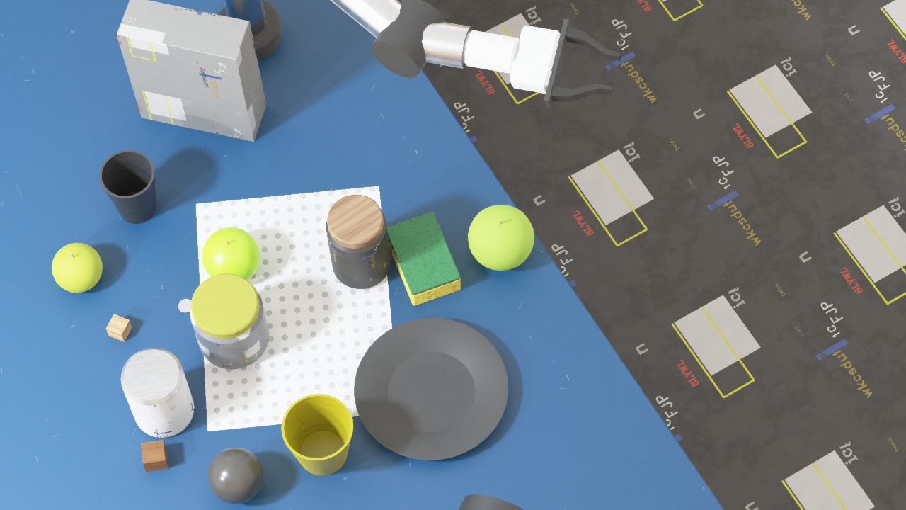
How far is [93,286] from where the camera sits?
2.932m

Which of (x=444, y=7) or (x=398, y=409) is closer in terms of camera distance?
(x=398, y=409)

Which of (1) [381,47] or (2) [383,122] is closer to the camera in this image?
(1) [381,47]

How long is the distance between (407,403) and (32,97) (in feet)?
2.179

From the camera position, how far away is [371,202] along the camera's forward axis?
285.2cm

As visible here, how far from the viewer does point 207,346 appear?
2848 millimetres

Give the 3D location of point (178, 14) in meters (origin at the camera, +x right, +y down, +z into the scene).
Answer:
(-0.338, -0.295, 2.887)

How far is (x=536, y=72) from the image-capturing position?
2.682 metres

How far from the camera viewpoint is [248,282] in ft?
9.308

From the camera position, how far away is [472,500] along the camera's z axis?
2.456 m

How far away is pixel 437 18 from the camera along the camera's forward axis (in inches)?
107.08

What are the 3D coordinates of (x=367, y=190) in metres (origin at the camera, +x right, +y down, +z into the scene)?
(-0.110, -0.082, 3.003)

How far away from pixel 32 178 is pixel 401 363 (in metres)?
0.548

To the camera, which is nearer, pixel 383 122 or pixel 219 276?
pixel 219 276

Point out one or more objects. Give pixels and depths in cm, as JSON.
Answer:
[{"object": "cube", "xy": [154, 455], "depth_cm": 282.1}, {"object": "jar", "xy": [358, 241], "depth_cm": 282.9}]

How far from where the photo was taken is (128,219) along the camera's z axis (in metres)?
2.983

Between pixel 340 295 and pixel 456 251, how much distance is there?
157 mm

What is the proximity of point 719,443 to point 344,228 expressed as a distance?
2.941 ft
